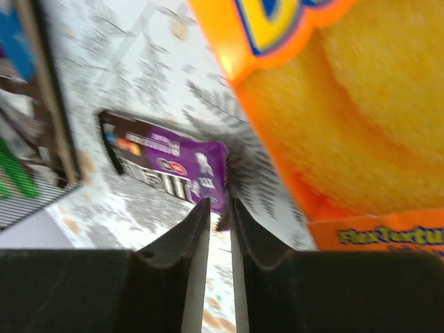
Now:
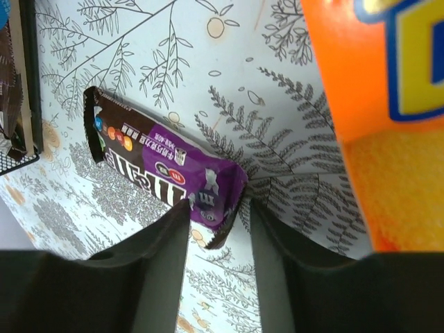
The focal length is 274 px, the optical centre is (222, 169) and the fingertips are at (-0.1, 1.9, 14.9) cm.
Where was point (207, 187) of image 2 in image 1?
[203, 170]
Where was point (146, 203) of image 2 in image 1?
[167, 206]
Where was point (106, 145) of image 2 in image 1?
[122, 155]
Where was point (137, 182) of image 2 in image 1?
[151, 184]
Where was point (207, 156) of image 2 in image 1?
[196, 142]
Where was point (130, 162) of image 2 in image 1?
[141, 166]
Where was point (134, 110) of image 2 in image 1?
[137, 120]
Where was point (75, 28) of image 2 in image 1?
[83, 62]
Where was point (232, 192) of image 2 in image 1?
[222, 170]
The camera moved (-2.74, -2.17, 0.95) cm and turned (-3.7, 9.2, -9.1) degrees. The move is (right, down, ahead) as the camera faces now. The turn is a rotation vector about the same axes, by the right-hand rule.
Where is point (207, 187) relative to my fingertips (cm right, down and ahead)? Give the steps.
Match in image 1: (203, 170)
Lens distortion: small
Corrected for the turn = (203, 170) rotated by (3.7, -9.2, 9.1) degrees = (159, 145)
Disparity in x = 159 − 207 = -48 px
Pixels from centre = 159 − 222 = -63 px
Depth = (focal length × move right − pixels from centre × move ahead) ÷ disparity = (274 × (-2.74) − (-63) × 0.95) ÷ (-48) = (-750.76 − (-59.85)) ÷ (-48) = -690.91 ÷ (-48) = 14.4 cm
Right of the camera = (x − centre x) × depth ÷ focal length = (207 − 222) × 14.4 ÷ 274 = -0.8 cm
Down from the camera = (y − centre y) × depth ÷ focal length = (187 − 169) × 14.4 ÷ 274 = 0.9 cm
Offset = (right, down, depth) − fingertips = (-0.8, 0.9, 14.4) − (-0.1, 1.9, 14.9) = (-0.7, -1.0, -0.5) cm
Between the fingers? maybe
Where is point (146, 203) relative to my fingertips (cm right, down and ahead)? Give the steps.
Match in image 1: (167, 206)
Lens distortion: small
Corrected for the turn = (167, 206) rotated by (3.7, -9.2, 9.1) degrees = (116, 176)
Disparity in x = 116 − 146 = -30 px
Pixels from centre = 116 − 222 = -106 px
Depth = (focal length × move right − pixels from centre × move ahead) ÷ disparity = (274 × (-2.74) − (-106) × 0.95) ÷ (-30) = (-750.76 − (-100.7)) ÷ (-30) = -650.06 ÷ (-30) = 21.7 cm
Right of the camera = (x − centre x) × depth ÷ focal length = (146 − 222) × 21.7 ÷ 274 = -6.0 cm
Down from the camera = (y − centre y) × depth ÷ focal length = (203 − 169) × 21.7 ÷ 274 = 2.7 cm
Offset = (right, down, depth) − fingertips = (-6.0, 2.7, 21.7) − (-0.1, 1.9, 14.9) = (-5.9, 0.8, 6.8) cm
Between the fingers? no
